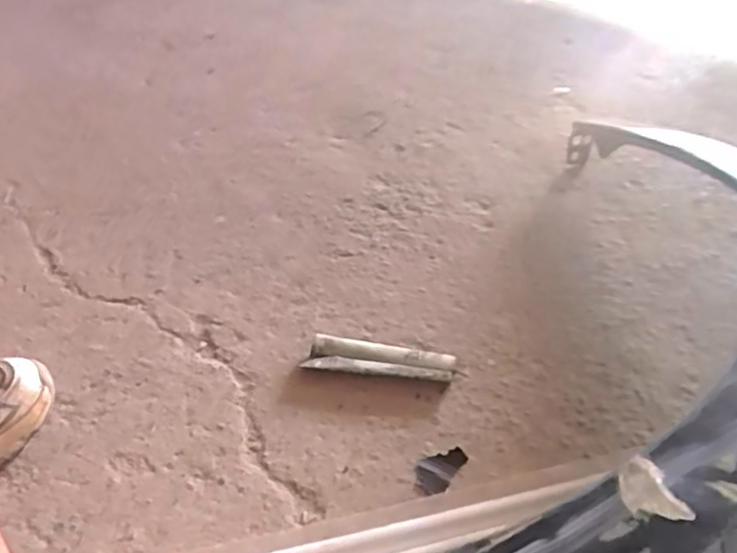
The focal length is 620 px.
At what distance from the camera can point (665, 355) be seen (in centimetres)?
60.5

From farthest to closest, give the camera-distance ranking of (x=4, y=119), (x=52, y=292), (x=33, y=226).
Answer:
(x=4, y=119) → (x=33, y=226) → (x=52, y=292)

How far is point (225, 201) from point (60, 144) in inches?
12.29

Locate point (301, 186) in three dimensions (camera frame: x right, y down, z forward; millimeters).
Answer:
(-89, -120, 831)

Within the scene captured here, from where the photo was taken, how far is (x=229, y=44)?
3.890ft

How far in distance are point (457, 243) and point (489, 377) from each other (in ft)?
0.68

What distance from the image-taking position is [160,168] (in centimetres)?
87.5

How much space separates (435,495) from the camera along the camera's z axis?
48.0 cm

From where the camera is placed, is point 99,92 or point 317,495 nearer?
point 317,495

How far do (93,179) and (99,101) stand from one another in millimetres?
214

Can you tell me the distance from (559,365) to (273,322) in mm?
288

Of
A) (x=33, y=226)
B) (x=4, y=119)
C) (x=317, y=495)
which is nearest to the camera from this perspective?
(x=317, y=495)

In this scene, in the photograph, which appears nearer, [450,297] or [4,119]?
[450,297]

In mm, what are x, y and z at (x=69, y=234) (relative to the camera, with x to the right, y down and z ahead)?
(-364, -51, 758)

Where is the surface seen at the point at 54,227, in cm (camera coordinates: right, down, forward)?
(-38.5, -6.0, 76.6)

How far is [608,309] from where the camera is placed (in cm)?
64.9

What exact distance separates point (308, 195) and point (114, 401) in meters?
0.37

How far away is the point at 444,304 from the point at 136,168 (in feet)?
1.62

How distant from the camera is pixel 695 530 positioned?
1.020 feet

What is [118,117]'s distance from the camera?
96.6cm

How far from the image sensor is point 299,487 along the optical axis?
505mm

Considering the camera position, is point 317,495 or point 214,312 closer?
point 317,495

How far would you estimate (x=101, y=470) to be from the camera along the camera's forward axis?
20.35 inches
